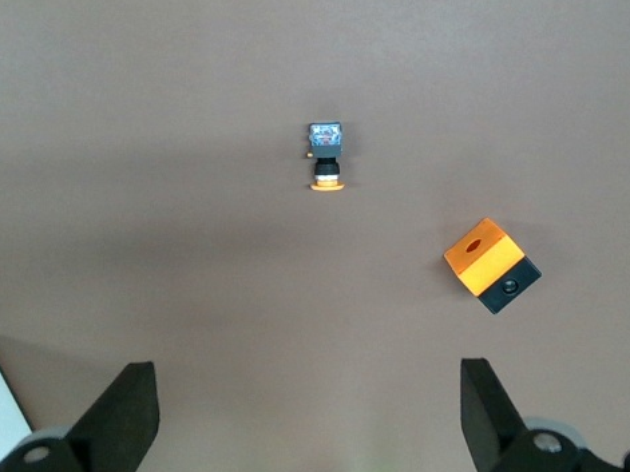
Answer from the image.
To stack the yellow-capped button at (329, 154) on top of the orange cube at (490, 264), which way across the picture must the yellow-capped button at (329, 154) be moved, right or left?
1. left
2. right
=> 2
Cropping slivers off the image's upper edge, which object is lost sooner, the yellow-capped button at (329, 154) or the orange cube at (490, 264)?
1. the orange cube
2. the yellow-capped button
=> 2
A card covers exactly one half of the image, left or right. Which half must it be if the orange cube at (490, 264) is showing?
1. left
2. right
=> 1
